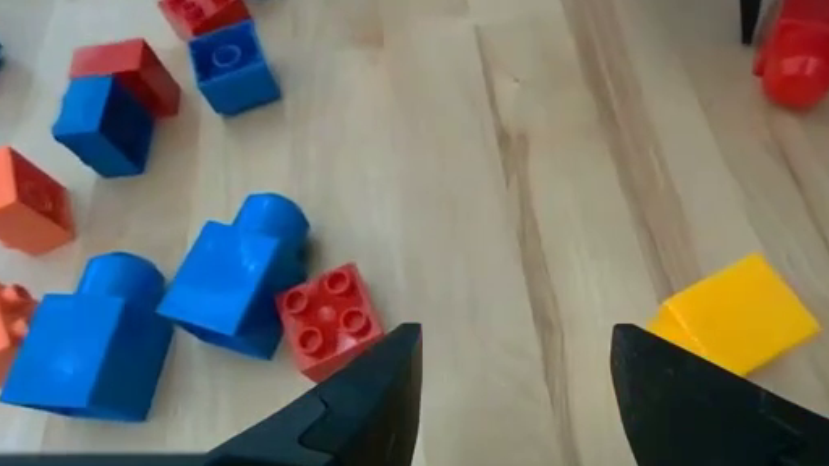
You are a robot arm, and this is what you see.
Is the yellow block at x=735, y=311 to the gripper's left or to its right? right
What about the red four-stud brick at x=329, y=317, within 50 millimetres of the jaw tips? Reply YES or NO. NO.
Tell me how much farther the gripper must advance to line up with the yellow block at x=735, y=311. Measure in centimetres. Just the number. 5
